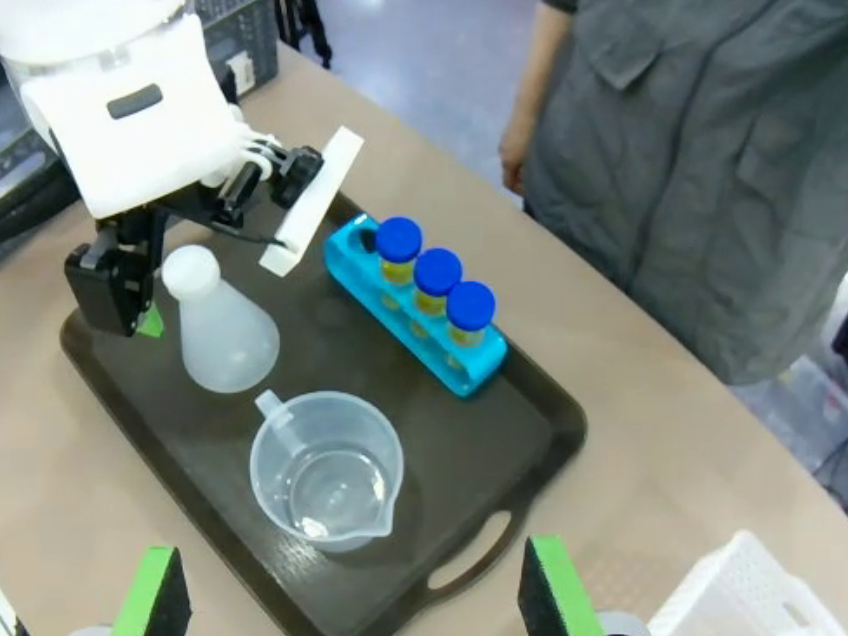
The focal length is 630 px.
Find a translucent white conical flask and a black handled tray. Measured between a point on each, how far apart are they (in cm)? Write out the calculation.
Translucent white conical flask: pixel (225, 320), depth ≈ 45.2 cm
Black handled tray: pixel (483, 452), depth ≈ 49.7 cm
Gap across the image ≈ 22.4 cm
Depth gap = 49.7 - 45.2 = 4.5 cm
Straight-line distance = √(gap across the image² + depth gap²) = √(22.4² + 4.5²) = 22.8 cm
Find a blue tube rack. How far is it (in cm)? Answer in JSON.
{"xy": [400, 317], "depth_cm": 51.9}
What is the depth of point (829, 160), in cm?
33.9
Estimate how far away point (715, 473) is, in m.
0.479
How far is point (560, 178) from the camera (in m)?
0.594
